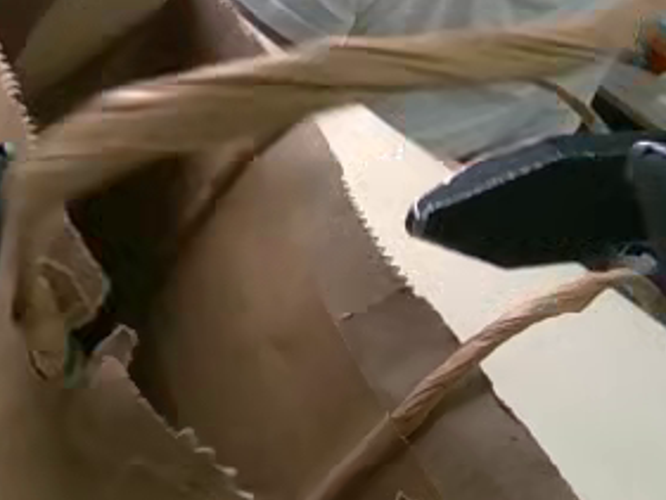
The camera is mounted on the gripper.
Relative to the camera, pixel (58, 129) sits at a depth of 10 cm.
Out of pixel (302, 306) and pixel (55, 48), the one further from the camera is pixel (55, 48).
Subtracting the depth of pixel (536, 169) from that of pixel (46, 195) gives -9 cm.
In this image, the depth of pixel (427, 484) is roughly 15 cm.
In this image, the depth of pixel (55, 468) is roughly 11 cm.
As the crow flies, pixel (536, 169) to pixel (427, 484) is 7 cm.
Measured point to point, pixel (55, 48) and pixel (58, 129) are 11 cm apart.
